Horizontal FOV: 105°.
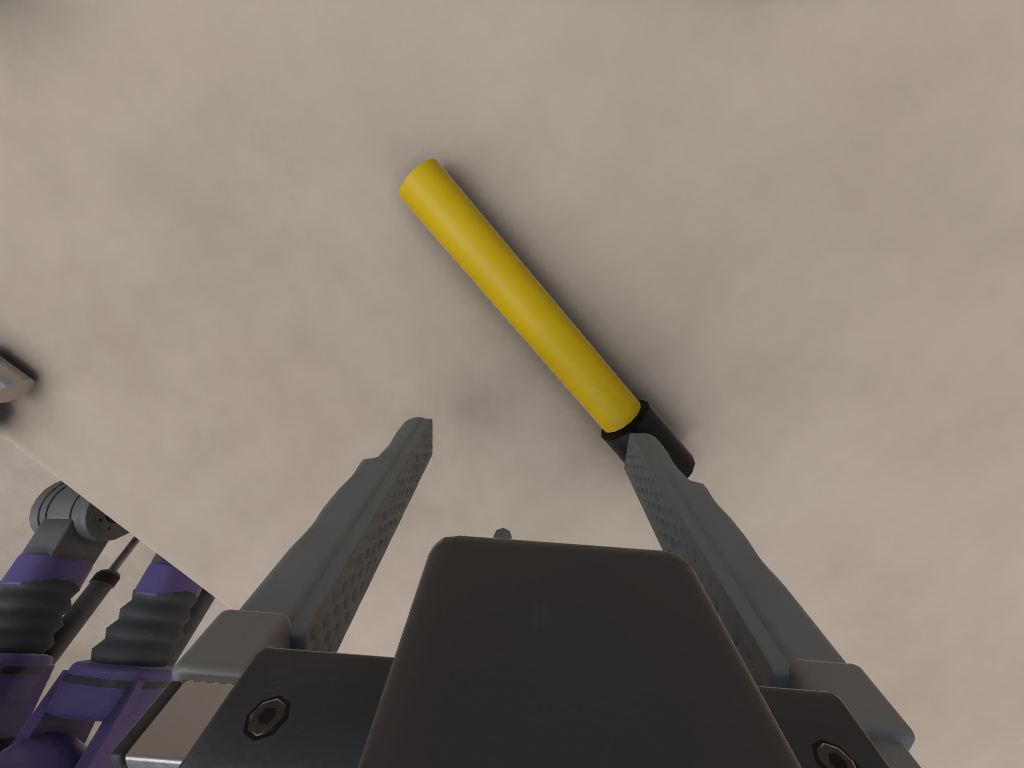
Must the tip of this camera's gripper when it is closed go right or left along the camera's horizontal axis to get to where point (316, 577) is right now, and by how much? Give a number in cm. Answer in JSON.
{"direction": "left", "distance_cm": 4.7}

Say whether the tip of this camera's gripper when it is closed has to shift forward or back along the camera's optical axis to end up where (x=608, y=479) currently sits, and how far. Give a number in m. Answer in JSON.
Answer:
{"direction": "forward", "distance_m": 0.036}

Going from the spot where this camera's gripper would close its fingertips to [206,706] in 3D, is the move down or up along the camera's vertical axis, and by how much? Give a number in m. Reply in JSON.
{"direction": "down", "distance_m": 0.020}

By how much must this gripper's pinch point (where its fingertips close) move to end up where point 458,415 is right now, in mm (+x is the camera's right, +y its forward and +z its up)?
(-33, 28, 10)

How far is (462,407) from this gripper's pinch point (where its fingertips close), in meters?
0.043

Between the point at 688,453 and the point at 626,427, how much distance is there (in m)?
0.032

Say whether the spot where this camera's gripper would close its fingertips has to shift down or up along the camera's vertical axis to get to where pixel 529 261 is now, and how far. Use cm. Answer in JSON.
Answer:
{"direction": "up", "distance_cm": 7.8}

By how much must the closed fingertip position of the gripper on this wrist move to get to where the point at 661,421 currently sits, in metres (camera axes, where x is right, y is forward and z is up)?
(0.058, 0.007, 0.009)

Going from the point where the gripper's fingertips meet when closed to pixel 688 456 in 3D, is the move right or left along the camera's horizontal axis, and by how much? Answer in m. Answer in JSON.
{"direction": "right", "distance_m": 0.071}

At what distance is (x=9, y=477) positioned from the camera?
1116 millimetres

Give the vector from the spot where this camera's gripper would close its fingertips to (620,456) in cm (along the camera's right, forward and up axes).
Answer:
(4.1, 1.0, -0.7)

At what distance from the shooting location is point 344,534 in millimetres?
93

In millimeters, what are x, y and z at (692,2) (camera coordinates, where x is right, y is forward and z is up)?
(65, 144, 138)

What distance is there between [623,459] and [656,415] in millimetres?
24

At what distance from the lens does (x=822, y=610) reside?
0.728ft

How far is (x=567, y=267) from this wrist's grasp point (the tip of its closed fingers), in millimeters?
78

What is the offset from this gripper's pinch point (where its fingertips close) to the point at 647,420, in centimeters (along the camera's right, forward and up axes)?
(5.0, 0.1, 1.0)

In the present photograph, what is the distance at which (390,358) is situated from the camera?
187 mm

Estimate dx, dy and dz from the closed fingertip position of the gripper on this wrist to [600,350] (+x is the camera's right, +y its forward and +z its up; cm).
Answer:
(3.3, 1.6, 4.0)

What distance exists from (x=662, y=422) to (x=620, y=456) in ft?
0.077
